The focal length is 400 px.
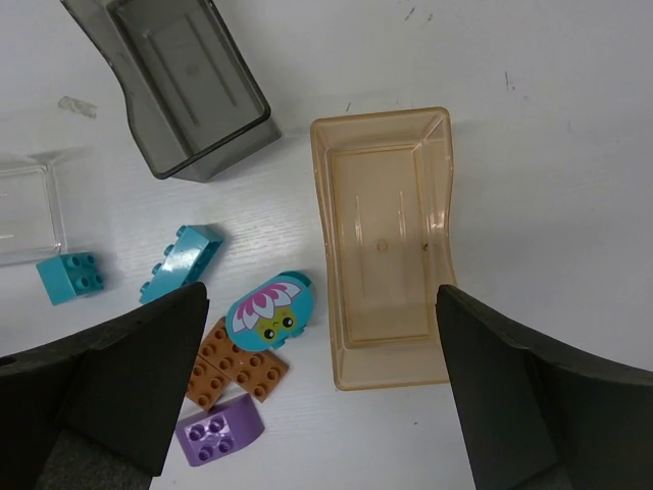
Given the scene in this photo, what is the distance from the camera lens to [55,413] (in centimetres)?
7.0

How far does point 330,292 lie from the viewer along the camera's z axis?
0.945ft

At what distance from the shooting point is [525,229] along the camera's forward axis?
0.952ft

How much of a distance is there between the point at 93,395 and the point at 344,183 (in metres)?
0.232

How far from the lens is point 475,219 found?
291 millimetres

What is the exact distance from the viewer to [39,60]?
30.0cm

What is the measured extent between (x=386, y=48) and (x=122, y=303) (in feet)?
0.900

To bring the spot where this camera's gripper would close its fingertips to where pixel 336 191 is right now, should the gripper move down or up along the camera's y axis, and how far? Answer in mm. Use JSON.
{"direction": "up", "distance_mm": 56}

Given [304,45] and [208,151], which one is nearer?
[208,151]

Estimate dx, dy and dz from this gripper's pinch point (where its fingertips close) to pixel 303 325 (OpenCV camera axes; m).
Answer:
(-0.016, 0.037, 0.120)

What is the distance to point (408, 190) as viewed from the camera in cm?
29.1

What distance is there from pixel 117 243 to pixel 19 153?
102 mm

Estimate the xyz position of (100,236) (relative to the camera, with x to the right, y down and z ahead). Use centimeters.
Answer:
(-17.9, -0.4, 30.3)

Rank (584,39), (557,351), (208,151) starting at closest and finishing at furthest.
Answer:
(557,351) < (208,151) < (584,39)

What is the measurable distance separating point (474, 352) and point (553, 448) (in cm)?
3.9

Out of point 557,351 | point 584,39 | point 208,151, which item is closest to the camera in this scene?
point 557,351

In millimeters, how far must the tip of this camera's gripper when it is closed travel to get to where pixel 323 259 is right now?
148

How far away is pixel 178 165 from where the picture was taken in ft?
0.769

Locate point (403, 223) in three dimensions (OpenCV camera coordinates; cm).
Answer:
(4.9, -1.4, 29.3)

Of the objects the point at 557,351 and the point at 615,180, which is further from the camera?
the point at 615,180

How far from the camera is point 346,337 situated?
29.7cm

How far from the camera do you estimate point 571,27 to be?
284mm

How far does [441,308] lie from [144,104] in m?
0.240

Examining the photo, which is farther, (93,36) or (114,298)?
(114,298)

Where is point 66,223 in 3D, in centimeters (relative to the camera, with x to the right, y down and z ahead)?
(-20.6, -1.5, 30.4)

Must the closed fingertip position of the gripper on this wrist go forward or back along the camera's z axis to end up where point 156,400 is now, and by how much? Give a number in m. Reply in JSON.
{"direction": "back", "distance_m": 0.041}

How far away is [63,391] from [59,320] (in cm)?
28.8
